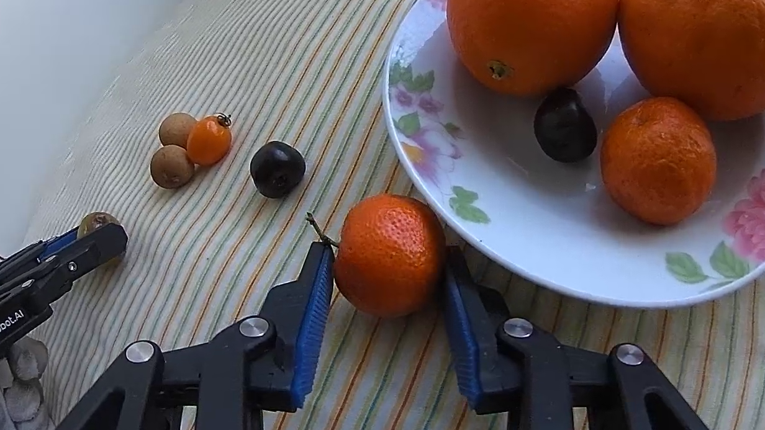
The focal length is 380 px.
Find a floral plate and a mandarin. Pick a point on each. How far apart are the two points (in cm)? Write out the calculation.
Floral plate: pixel (502, 214), depth ≈ 10.6 cm
Mandarin: pixel (390, 254), depth ≈ 10.1 cm
Gap across the image ≈ 3.4 cm
Depth gap = 10.6 − 10.1 = 0.5 cm
Straight-line distance = √(gap across the image² + depth gap²) = √(3.4² + 0.5²) = 3.4 cm
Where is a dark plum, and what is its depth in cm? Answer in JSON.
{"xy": [564, 127], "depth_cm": 11.6}
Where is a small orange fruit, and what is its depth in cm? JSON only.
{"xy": [208, 139], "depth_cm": 19.5}
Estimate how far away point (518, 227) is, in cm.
10.1
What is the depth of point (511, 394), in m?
0.063
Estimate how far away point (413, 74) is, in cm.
14.3
